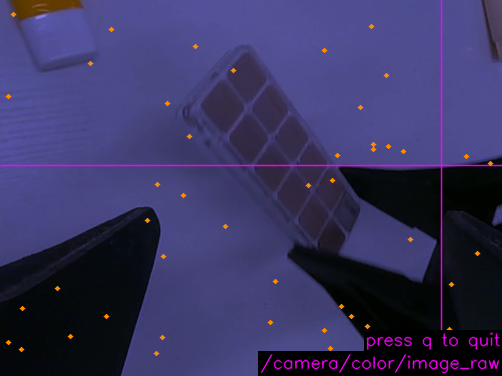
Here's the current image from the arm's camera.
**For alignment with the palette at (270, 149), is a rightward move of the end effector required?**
No

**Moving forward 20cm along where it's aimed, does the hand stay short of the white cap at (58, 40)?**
No

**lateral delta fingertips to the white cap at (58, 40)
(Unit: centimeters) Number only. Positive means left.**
+14.2

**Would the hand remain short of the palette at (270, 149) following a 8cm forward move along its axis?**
No

